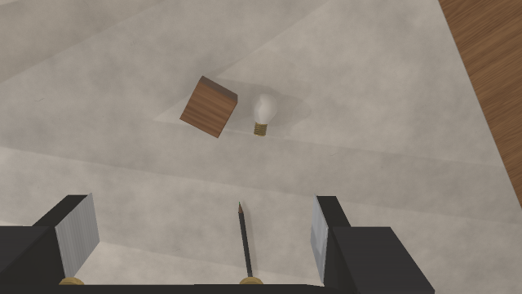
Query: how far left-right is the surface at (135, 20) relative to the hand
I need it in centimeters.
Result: 12.6 centimeters left
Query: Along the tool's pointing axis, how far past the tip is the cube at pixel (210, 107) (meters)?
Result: About 0.288 meters
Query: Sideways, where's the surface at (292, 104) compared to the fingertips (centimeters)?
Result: 7.0 centimeters right
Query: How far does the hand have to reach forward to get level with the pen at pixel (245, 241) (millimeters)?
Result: About 338 millimeters
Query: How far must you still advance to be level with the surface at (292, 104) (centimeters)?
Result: About 34.6 centimeters
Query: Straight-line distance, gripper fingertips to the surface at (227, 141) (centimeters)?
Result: About 35.1 centimeters
